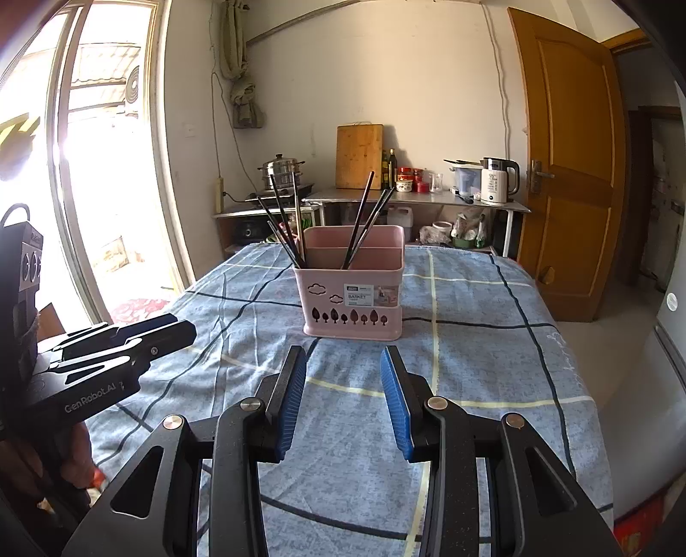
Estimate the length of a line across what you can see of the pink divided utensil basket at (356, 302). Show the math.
Physical span: about 14.0 cm
Opposite edges: (296, 281), (400, 283)
Span in pixels = sqrt((400 - 296)^2 + (283 - 281)^2) = 104 px
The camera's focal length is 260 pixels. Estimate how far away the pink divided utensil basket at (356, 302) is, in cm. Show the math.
Distance = focal length * physical span / span in pixels = 260 * 14.0 / 104 = 35.0 cm
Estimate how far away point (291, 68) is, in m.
1.387
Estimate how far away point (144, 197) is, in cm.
130.6
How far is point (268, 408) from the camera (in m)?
0.078
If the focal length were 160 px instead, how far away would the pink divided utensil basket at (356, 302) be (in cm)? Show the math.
Distance = focal length * physical span / span in pixels = 160 * 14.0 / 104 = 21.5 cm
